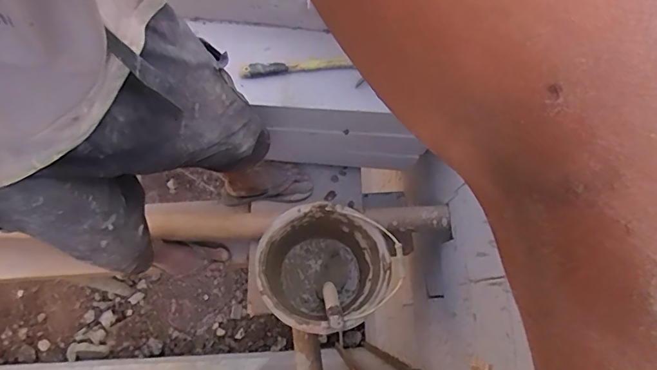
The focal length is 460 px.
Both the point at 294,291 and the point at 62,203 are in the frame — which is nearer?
the point at 62,203

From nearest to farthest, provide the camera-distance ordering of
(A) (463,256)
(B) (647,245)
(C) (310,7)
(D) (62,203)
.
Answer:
(B) (647,245) < (D) (62,203) < (C) (310,7) < (A) (463,256)

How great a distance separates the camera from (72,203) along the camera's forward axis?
1.984 ft

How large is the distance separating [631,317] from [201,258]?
1246 mm

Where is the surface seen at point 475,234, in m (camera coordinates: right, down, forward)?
(0.322, 0.108, 1.017)

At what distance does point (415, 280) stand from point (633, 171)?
1.522m

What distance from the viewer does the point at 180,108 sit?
25.79 inches

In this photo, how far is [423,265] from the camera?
1439 millimetres

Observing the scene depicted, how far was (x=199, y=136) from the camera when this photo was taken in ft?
2.406

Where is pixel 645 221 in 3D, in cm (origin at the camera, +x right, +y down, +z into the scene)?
(5.8, 0.7, 8.6)

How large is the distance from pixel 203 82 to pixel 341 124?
0.436m

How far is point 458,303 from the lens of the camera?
1147mm

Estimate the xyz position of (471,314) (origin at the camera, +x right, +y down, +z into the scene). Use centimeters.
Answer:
(32.5, 29.3, 105.1)

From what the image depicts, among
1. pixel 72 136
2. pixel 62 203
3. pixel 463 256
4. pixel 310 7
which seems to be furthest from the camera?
pixel 463 256

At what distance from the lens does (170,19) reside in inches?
23.98

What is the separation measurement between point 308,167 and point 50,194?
84.0cm

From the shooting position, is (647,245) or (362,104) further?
(362,104)

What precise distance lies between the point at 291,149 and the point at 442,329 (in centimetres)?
64.6

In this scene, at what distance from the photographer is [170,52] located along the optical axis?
615 mm

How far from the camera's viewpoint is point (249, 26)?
1.083m

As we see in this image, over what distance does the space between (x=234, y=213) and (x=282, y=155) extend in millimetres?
205

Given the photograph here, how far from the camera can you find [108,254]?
74.5cm

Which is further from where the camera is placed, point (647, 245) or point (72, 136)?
point (72, 136)
